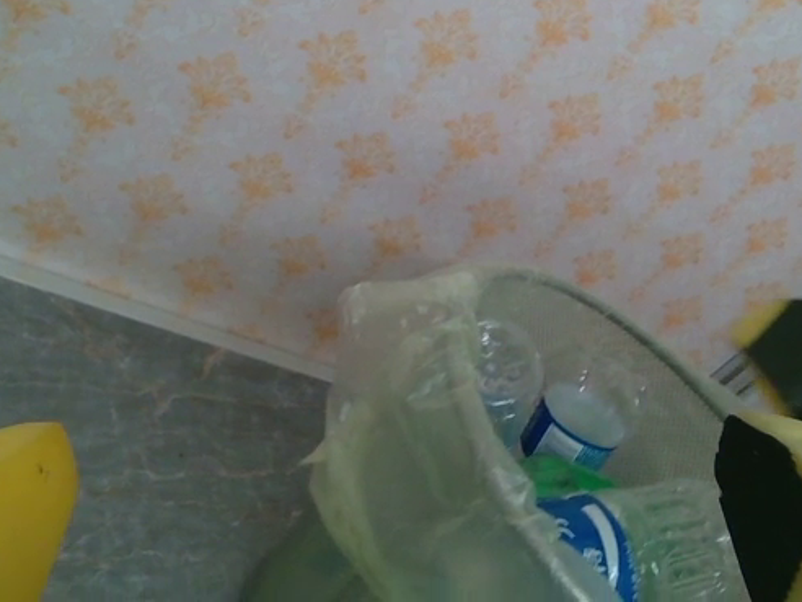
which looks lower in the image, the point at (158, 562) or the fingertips In the image, the point at (158, 562) appears lower than the fingertips.
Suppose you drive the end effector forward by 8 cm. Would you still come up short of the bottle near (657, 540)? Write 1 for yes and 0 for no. 1
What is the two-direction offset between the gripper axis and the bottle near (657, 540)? Shift 5.1 in to the right and 8.3 in down.
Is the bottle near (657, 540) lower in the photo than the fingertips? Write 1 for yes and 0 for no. 1.
